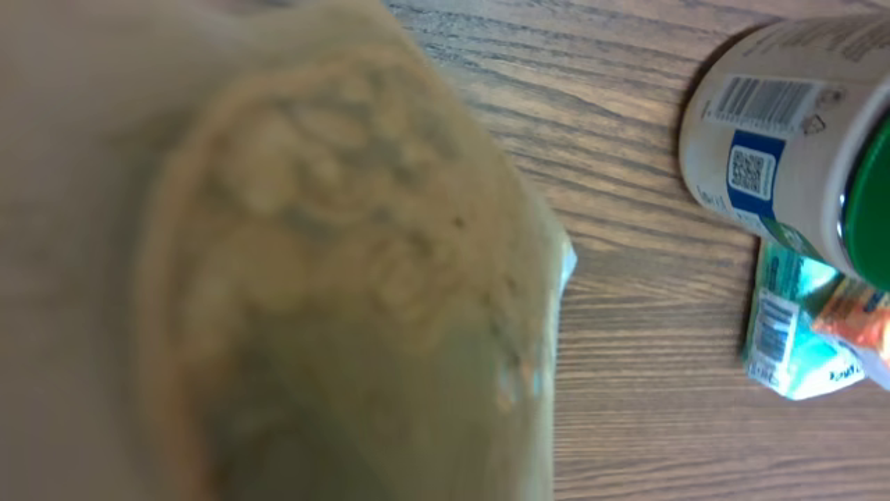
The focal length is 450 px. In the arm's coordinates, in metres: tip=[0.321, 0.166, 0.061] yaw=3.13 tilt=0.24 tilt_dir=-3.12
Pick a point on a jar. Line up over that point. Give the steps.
Jar: pixel (786, 118)
Spot straight below the gripper: (394, 271)
Error right in the picture ≈ 0.098 m
Error up in the picture ≈ 0.055 m
Picture right, in the arm's axes = (cos(yaw), sin(yaw)) = (cos(3.13), sin(3.13)) = (-1.000, 0.012)
Picture up, in the arm's axes = (-sin(yaw), cos(yaw)) = (-0.012, -1.000)
Move = error right · picture right + error up · picture up = 0.098 · (-1.000, 0.012) + 0.055 · (-0.012, -1.000) = (-0.099, -0.054) m
New position = tip + move = (0.321, 0.166) + (-0.099, -0.054) = (0.222, 0.112) m
Length of the move = √((-0.099)² + (-0.054)²) = 0.113 m
Lined up before moving (within 0.02 m)? 0.113 ≥ 0.02, so no
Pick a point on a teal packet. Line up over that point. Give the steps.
Teal packet: pixel (801, 366)
Spot straight below the gripper: (394, 271)
Error right in the picture ≈ 0.159 m
Error up in the picture ≈ -0.044 m
Picture right, in the arm's axes = (cos(yaw), sin(yaw)) = (cos(3.13), sin(3.13)) = (-1.000, 0.012)
Picture up, in the arm's axes = (-sin(yaw), cos(yaw)) = (-0.012, -1.000)
Move = error right · picture right + error up · picture up = 0.159 · (-1.000, 0.012) + (-0.044) · (-0.012, -1.000) = (-0.158, 0.046) m
New position = tip + move = (0.321, 0.166) + (-0.158, 0.046) = (0.163, 0.212) m
Length of the move = √((-0.158)² + 0.046²) = 0.165 m
Lined up before moving (within 0.02 m)? 0.165 ≥ 0.02, so no
